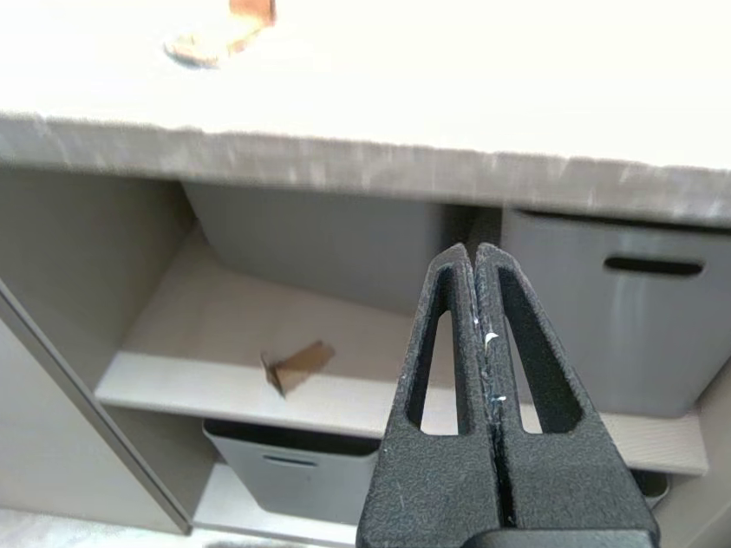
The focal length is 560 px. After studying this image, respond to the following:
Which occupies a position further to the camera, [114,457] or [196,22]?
[114,457]

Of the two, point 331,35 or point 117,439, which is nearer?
point 331,35

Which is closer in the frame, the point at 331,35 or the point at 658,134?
the point at 658,134

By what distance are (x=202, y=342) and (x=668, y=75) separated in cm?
61.2

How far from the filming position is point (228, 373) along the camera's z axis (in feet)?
2.329

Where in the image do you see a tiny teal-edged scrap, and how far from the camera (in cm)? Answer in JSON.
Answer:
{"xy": [295, 367], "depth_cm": 70.5}

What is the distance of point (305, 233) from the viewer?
2.247 ft

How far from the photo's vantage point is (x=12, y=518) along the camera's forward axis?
1044 mm

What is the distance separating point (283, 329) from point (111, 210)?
248mm

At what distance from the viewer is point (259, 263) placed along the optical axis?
775 millimetres

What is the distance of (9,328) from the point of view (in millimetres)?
588

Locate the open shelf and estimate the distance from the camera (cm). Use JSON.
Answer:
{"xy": [234, 394], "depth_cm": 68.7}

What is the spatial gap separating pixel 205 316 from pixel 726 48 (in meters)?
0.654

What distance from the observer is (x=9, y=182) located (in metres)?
0.557

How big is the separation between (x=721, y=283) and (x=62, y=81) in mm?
500

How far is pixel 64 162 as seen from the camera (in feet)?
1.172

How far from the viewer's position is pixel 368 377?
2.261 ft

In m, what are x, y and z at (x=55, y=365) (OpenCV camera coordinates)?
(-0.336, 0.100, 0.646)

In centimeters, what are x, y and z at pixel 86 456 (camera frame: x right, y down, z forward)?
(-37.8, 24.9, 79.9)
